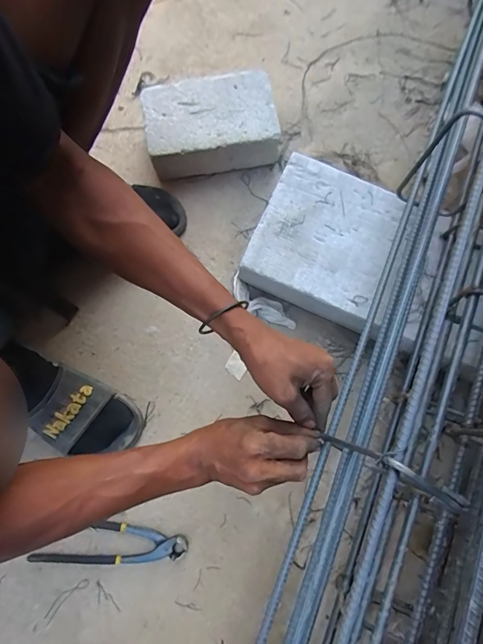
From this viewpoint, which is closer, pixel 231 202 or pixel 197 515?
pixel 197 515

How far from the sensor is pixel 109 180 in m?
0.35

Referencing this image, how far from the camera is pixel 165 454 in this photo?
38.3cm

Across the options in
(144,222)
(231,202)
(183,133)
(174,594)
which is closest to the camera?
(144,222)

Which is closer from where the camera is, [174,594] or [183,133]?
[174,594]

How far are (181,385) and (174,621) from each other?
0.31m

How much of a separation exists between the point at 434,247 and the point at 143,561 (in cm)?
59.2

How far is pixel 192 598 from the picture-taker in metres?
0.51

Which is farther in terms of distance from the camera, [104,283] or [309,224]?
[104,283]

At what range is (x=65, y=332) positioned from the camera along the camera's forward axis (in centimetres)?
57.8

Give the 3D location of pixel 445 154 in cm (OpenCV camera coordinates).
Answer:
(20.1, -16.4, 37.0)

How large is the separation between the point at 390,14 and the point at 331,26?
0.11 metres

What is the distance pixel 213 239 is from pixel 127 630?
0.56m

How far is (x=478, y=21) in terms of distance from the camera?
1.481 feet

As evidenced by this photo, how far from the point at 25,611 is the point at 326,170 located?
735 millimetres

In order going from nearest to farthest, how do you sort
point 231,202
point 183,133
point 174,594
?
point 174,594, point 183,133, point 231,202

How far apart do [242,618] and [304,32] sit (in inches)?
36.78

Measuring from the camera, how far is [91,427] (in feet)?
1.70

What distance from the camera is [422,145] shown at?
2.103 feet

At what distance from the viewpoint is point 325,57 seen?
0.67 meters

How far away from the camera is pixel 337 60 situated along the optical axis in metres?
0.66

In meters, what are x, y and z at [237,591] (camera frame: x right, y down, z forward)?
(-0.006, 0.365, 0.510)

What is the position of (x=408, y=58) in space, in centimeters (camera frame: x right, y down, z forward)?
(29.2, -46.1, 65.8)
